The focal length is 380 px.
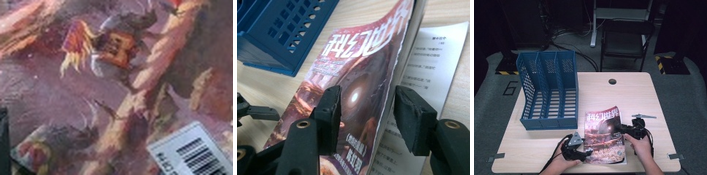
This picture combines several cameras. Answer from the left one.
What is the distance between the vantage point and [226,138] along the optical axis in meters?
0.12

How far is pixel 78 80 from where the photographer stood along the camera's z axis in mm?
120

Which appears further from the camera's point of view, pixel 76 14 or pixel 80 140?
pixel 76 14

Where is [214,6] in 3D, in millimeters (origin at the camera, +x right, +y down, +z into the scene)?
(36, -30, 148)

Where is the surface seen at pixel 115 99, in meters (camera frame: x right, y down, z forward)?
(0.000, 0.004, 0.117)

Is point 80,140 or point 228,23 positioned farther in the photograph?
point 228,23

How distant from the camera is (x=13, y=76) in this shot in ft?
0.39

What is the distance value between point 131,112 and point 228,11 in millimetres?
60

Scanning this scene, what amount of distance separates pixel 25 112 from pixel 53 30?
0.108 ft

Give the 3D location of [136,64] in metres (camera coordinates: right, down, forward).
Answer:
(0.006, -0.007, 0.127)

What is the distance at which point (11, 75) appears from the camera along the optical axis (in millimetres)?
118

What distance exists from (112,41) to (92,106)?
2.7 cm

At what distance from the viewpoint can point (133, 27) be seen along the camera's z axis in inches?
5.33

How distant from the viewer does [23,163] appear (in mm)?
103

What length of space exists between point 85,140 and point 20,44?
40mm

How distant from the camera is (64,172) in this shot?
0.10 metres

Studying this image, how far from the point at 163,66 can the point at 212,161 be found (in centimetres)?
3.5

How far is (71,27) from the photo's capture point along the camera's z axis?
0.13 meters

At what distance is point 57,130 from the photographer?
0.11 metres

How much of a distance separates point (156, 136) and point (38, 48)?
0.05m
